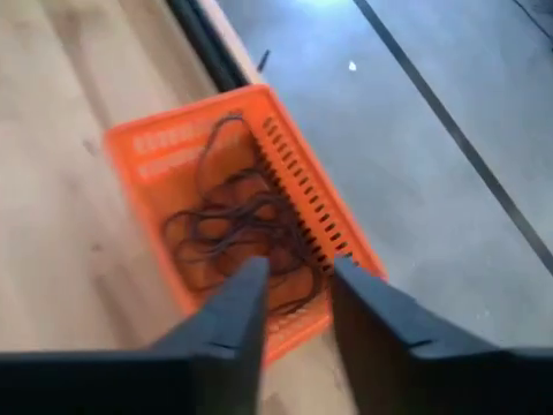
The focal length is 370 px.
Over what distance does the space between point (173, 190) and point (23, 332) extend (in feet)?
0.39

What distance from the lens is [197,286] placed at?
239 millimetres

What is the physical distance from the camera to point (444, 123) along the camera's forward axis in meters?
1.64

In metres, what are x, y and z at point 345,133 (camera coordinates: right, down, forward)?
(0.264, -0.288, 1.457)

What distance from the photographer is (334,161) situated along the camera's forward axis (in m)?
1.39

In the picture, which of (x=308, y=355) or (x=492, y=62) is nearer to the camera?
(x=308, y=355)

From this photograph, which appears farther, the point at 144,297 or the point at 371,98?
the point at 371,98

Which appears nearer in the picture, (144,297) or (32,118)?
(144,297)

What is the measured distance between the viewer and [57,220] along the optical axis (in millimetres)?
232

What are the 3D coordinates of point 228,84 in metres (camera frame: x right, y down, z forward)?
(-0.038, -0.097, 0.293)

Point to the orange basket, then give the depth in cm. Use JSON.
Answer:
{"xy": [226, 219], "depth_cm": 26.0}

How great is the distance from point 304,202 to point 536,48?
8.050 feet

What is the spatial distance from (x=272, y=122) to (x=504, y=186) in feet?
5.45

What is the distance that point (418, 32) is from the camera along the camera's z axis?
5.996 feet

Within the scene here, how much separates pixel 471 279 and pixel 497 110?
88.9cm

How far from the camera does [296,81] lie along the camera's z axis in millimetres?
1485

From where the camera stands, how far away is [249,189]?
273mm

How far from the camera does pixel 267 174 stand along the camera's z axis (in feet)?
0.90
